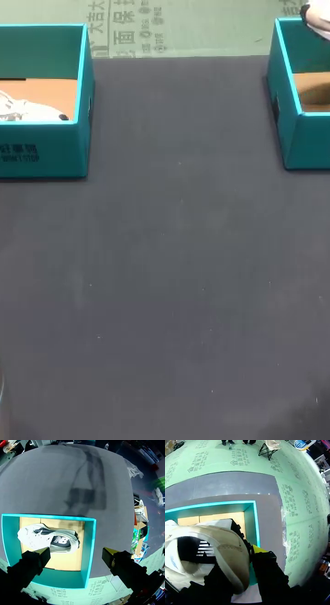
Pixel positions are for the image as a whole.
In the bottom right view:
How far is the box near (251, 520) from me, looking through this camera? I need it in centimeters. Around 23.3 centimeters
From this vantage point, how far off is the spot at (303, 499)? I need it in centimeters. Around 158.8 centimeters
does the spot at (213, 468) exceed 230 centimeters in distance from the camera No
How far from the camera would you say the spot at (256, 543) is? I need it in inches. Around 8.1 inches
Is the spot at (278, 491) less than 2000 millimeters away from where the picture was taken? Yes
